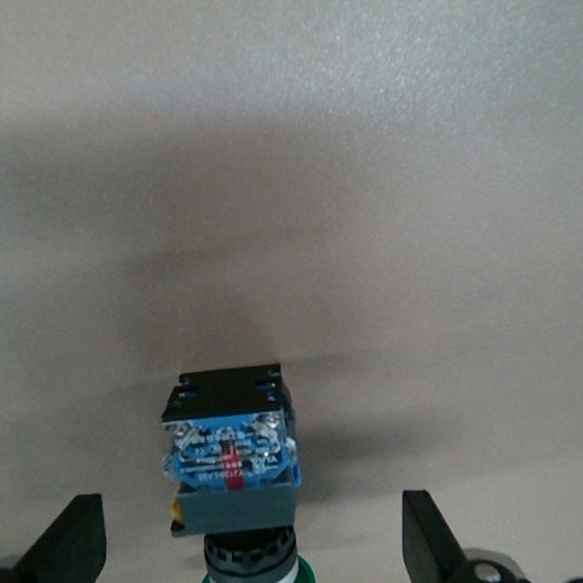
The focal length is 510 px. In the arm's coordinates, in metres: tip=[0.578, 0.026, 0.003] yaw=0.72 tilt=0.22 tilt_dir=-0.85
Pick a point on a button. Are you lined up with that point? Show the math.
Button: pixel (237, 505)
Spot straight below the gripper: (254, 501)
Gap right in the picture ≈ -0.003 m
Gap up in the picture ≈ 0.018 m
Picture right, in the arm's axes = (cos(yaw), sin(yaw)) = (cos(0.72), sin(0.72)) = (0.752, 0.659)
Picture up, in the arm's axes = (-sin(yaw), cos(yaw)) = (-0.659, 0.752)
Move = gap right · picture right + gap up · picture up = -0.003 · (0.752, 0.659) + 0.018 · (-0.659, 0.752) = (-0.014, 0.012) m
Target = tip + move = (0.578, 0.026) + (-0.014, 0.012) = (0.564, 0.038) m
Distance to move = √((-0.014)² + 0.012²) = 0.018 m
Lined up (within 0.02 m)? 0.018 < 0.02, so yes
